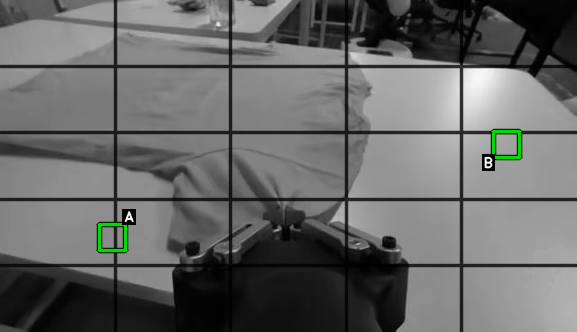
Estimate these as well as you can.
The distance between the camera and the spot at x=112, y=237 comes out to 27.3 cm.
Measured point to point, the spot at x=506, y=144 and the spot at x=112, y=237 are 49.2 cm apart.
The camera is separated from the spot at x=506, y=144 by 41.0 cm.
